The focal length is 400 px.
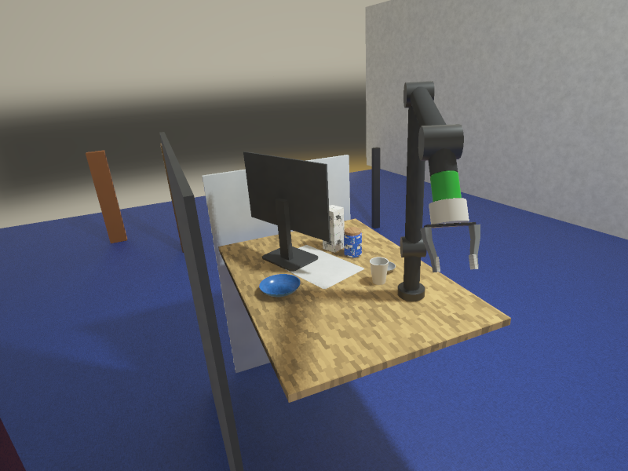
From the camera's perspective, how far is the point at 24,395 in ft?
7.523

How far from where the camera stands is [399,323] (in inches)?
50.83

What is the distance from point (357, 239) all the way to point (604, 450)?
1.453 metres

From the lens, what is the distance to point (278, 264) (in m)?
1.714

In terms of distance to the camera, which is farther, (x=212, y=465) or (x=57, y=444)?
(x=57, y=444)

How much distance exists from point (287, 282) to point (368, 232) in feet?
2.029

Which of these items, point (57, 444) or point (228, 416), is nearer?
point (228, 416)

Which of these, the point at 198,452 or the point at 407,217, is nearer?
the point at 407,217

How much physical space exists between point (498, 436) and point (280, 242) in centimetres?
136.7

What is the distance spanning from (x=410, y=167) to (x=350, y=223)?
0.911 metres

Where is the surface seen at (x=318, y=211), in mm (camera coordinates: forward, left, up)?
(1548, -17, 93)

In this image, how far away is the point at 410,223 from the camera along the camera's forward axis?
4.311 feet

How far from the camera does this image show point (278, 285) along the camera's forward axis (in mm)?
1558

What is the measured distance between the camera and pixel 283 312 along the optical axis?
54.70 inches

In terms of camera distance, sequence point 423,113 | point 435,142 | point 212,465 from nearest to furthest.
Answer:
point 435,142
point 423,113
point 212,465

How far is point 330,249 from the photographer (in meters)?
1.828

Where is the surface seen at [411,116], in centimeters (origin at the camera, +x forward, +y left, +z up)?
(120.0, -29.6, 36.0)

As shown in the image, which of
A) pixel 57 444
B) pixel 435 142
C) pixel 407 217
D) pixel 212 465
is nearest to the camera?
pixel 435 142

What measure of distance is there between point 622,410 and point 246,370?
1975 millimetres

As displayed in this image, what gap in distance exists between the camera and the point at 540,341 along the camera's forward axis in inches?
97.21

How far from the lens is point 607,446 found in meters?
1.784

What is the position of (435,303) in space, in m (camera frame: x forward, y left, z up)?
(1.384, -0.423, -0.237)

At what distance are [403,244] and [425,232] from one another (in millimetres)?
537
